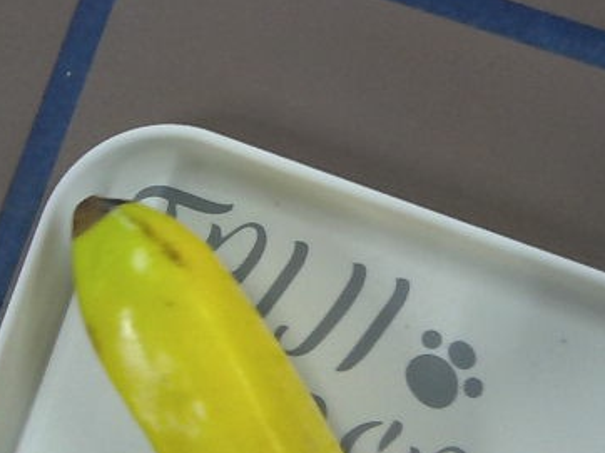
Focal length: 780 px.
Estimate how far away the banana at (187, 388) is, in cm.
17.9
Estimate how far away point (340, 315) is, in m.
0.204
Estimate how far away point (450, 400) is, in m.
0.200
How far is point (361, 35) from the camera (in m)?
0.211
